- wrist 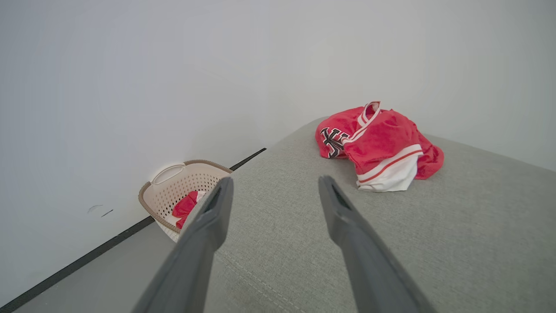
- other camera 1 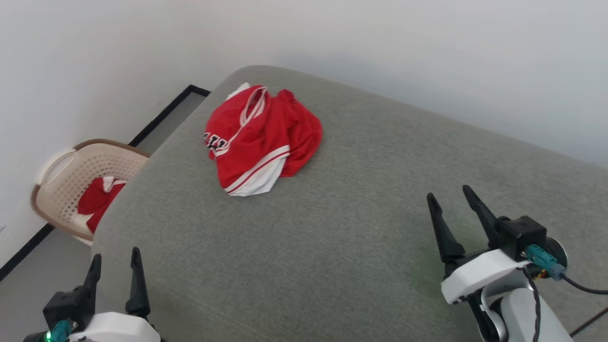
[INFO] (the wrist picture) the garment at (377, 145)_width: 166 millimeters
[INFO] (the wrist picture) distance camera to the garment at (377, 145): 305 millimeters
